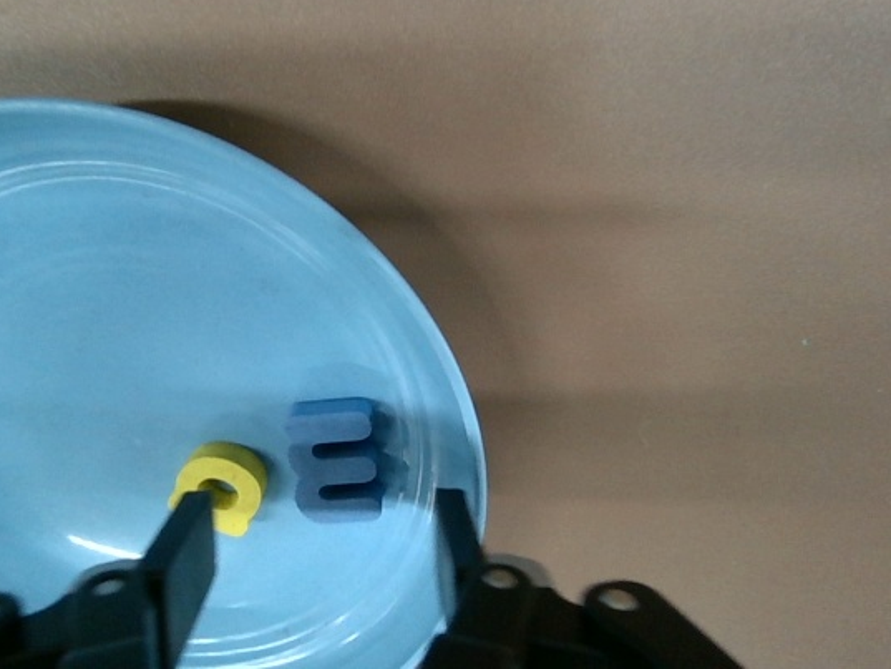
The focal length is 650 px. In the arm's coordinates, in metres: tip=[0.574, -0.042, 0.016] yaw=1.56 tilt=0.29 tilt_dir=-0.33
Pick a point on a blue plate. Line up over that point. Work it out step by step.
Blue plate: at (82, 291)
Spot straight below the gripper: (331, 487)
Error right in the picture ≈ -0.066 m
Error up in the picture ≈ 0.054 m
Picture right, in the arm's axes = (cos(yaw), sin(yaw)) = (cos(1.56), sin(1.56)) = (0.011, 1.000)
Picture up, in the arm's axes = (-sin(yaw), cos(yaw)) = (-1.000, 0.011)
Move = error right * picture right + error up * picture up = -0.066 * (0.011, 1.000) + 0.054 * (-1.000, 0.011) = (-0.055, -0.065) m
Goal = tip + move = (0.574, -0.042) + (-0.055, -0.065) = (0.519, -0.107) m
Length of the move = sqrt((-0.055)^2 + (-0.065)^2) = 0.085 m
Lined up before the move (within 0.02 m)? 0.085 >= 0.02, so no
